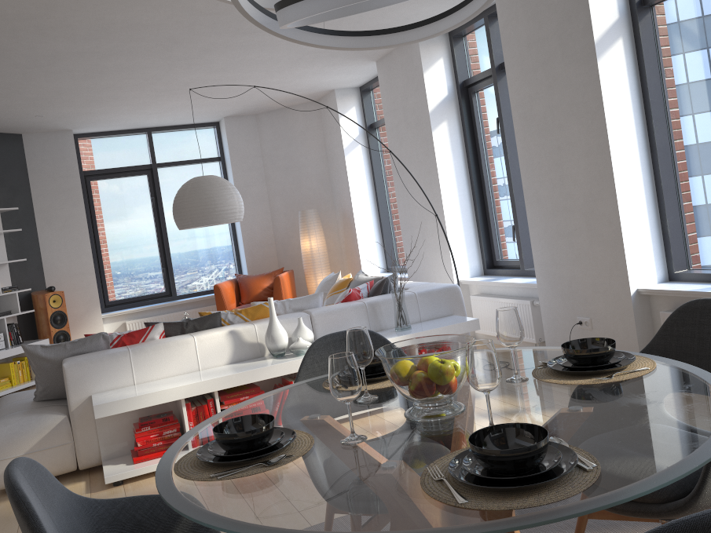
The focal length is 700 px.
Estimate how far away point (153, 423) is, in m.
4.311
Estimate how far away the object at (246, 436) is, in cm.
179.8
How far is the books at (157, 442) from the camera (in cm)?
431.3
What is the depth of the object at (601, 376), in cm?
211.3
